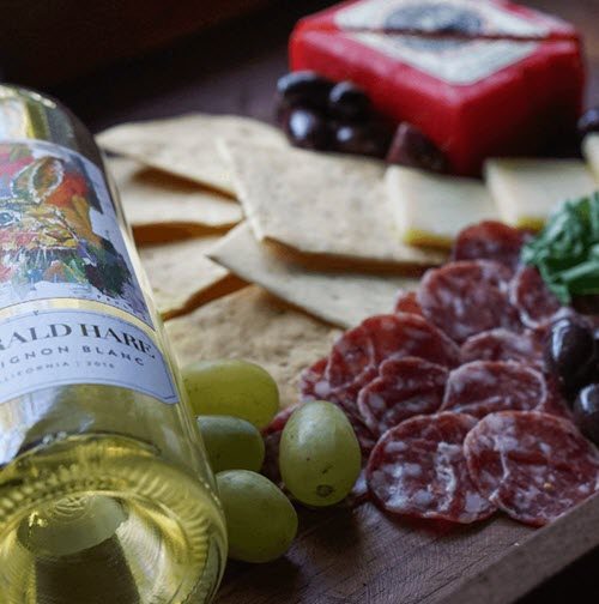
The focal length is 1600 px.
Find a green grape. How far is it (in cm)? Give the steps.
Location: (319, 454)
Opposite edges: (318, 400), (321, 505)
Size in the image = √((321 - 318)² + (505 - 400)²) = 105 px
Actual size ≈ 2.5 cm
Distance = focal length × actual size / size in the image = 1600 × 2.5 / 105 = 38.1 cm
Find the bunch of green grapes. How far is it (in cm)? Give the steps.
Location: (243, 455)
Opposite edges: (219, 362), (296, 532)
Size in the image = √((296 - 219)² + (532 - 362)²) = 187 px
Actual size ≈ 4.6 cm
Distance = focal length × actual size / size in the image = 1600 × 4.6 / 187 = 39.4 cm
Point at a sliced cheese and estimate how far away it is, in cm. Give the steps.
Location: (435, 205)
Opposite edges: (387, 199), (496, 212)
Size in the image = √((496 - 387)² + (212 - 199)²) = 110 px
Actual size ≈ 3.5 cm
Distance = focal length × actual size / size in the image = 1600 × 3.5 / 110 = 50.9 cm
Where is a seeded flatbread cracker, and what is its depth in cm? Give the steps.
Location: (322, 207)
Opposite edges: (224, 152), (440, 263)
Size in the image = √((440 - 224)² + (263 - 152)²) = 243 px
Actual size ≈ 7.7 cm
Distance = focal length × actual size / size in the image = 1600 × 7.7 / 243 = 50.7 cm
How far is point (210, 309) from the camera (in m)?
0.476
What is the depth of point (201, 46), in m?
0.625
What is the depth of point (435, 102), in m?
0.534
